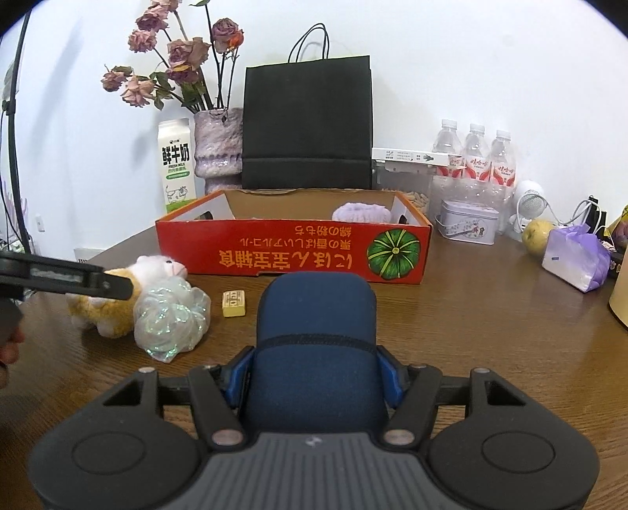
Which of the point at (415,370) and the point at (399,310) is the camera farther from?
the point at (399,310)

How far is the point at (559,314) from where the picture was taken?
around 25.6 cm

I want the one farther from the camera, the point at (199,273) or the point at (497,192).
the point at (497,192)

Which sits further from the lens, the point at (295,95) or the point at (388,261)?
the point at (295,95)

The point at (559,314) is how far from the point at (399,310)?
around 21.0 cm

